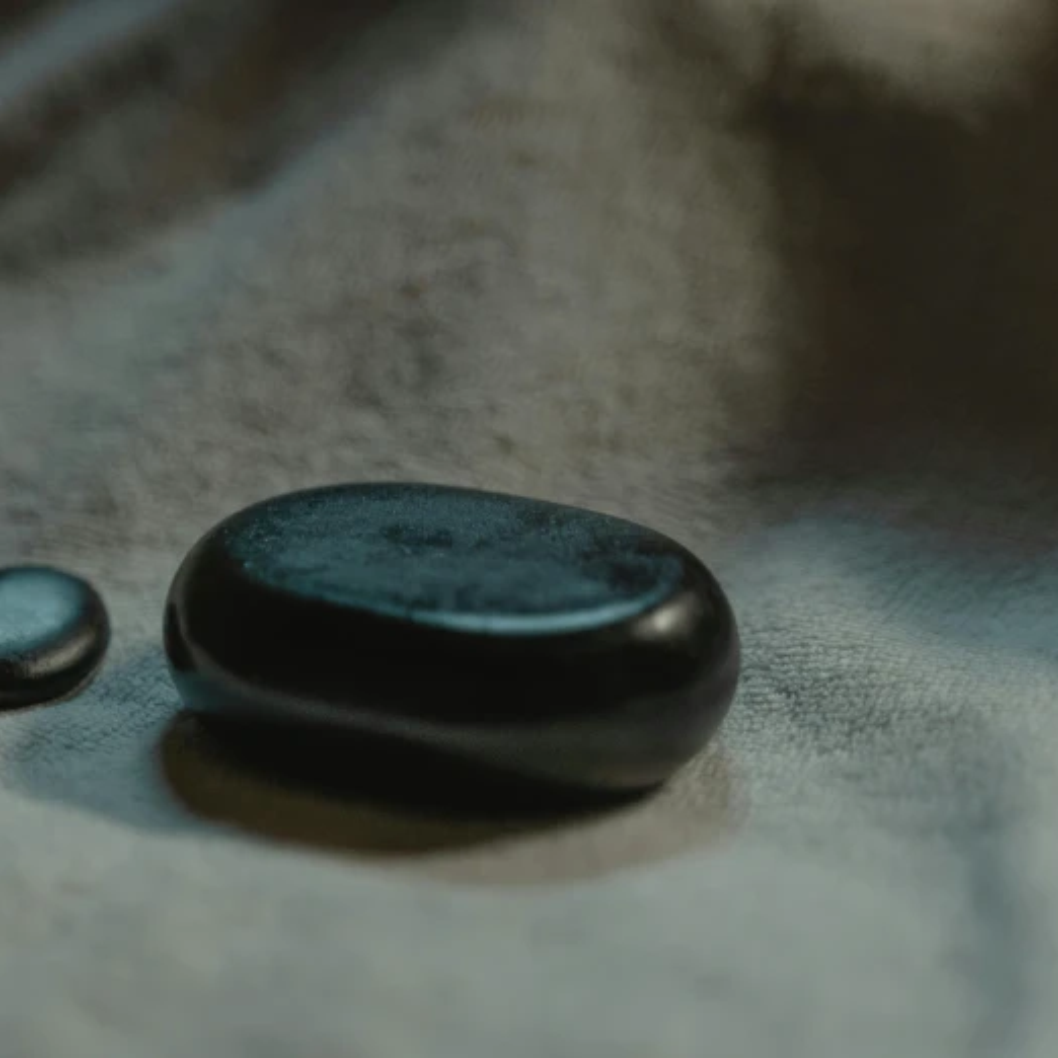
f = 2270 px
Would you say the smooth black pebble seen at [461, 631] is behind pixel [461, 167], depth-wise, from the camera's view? No.
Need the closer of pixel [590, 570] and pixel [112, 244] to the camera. Pixel [590, 570].
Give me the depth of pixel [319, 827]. 0.308 m.
